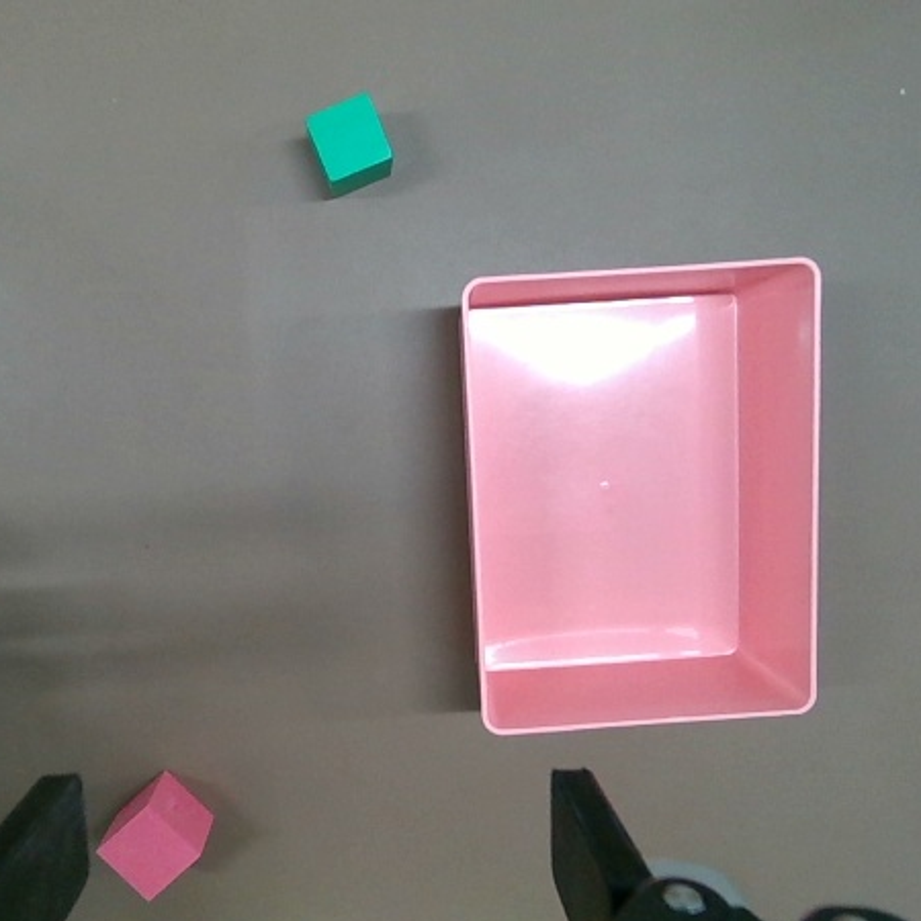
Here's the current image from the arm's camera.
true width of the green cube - 0.051 meters
